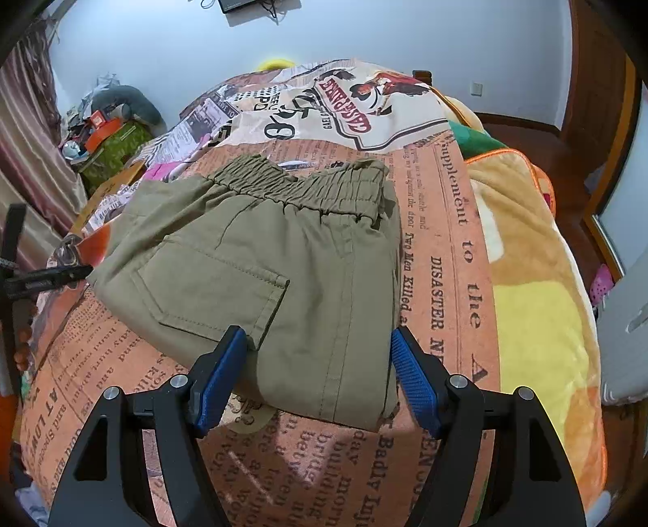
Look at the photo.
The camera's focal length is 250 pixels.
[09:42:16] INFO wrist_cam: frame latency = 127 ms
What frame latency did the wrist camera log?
127 ms
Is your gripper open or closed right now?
My gripper is open.
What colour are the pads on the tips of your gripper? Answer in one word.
Blue
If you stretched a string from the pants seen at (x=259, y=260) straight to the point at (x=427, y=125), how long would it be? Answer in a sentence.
It comes to 12.1in.
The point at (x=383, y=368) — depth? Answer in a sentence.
It's roughly 4.2in from the lens.
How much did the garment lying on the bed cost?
I can't tell its price from a photo.
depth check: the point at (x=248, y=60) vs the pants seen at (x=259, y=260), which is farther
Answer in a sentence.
That would be the point at (x=248, y=60).
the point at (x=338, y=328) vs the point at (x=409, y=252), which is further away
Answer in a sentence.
The point at (x=409, y=252) is farther.
